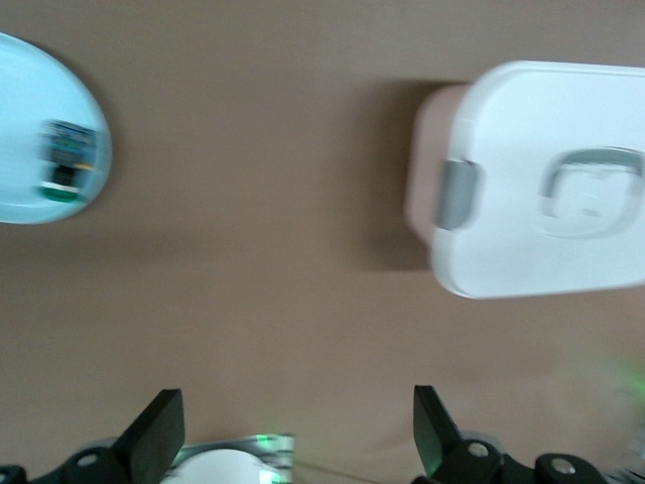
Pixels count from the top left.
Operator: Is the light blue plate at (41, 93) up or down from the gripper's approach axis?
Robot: up
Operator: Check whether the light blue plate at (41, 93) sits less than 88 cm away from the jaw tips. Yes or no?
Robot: yes
